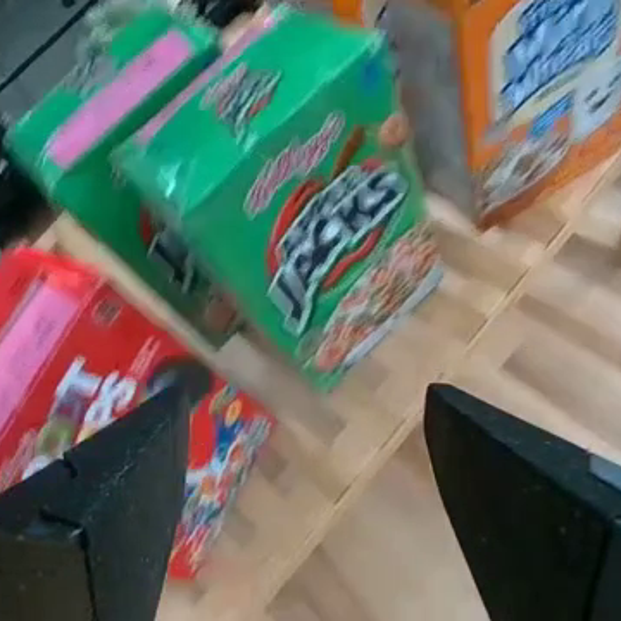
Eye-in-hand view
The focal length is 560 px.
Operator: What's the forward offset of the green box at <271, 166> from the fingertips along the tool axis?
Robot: 5.6 cm
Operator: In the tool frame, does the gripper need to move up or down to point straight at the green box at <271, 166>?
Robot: up
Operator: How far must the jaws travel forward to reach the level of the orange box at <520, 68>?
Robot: 9.5 cm
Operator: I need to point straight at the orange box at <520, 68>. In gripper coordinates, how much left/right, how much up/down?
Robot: right 7.1 cm, up 6.6 cm
